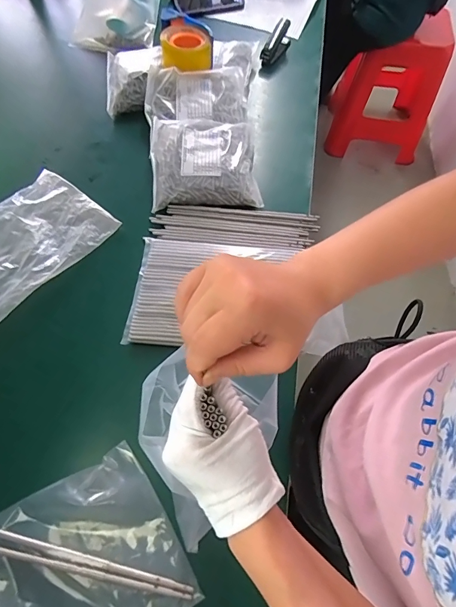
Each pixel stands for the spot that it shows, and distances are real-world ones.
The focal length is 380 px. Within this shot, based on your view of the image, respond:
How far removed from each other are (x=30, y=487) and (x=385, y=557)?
1.331ft

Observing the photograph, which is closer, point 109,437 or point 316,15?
point 109,437

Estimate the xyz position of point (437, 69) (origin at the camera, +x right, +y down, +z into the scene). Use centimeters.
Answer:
(76.0, -85.1, 138.1)

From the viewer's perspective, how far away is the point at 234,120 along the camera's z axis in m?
0.715

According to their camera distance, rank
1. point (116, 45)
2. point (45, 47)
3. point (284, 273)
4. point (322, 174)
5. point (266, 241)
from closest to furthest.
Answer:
point (284, 273) < point (266, 241) < point (116, 45) < point (45, 47) < point (322, 174)

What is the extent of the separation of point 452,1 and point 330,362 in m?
1.546

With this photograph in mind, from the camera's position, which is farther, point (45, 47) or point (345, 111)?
point (345, 111)

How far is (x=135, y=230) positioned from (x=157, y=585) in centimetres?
49.2

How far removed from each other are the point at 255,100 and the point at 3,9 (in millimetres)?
634

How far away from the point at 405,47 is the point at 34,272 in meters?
1.423

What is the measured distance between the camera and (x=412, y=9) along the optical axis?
1.174 meters

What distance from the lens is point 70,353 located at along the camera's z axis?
549 millimetres

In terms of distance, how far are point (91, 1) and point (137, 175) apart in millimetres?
529

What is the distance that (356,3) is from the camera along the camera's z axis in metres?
1.154

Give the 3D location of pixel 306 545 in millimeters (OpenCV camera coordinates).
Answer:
(56, 175, 275)

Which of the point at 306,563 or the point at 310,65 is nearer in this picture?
the point at 306,563

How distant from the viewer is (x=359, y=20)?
3.967 ft

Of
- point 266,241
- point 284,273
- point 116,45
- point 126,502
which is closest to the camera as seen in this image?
point 284,273

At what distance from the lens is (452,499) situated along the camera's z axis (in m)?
0.212

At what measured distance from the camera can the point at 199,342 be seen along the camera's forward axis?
231 mm

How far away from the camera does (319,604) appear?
0.802 feet

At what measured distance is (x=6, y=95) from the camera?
780 mm

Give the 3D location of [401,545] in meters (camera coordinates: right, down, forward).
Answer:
(0.121, 0.169, 0.265)
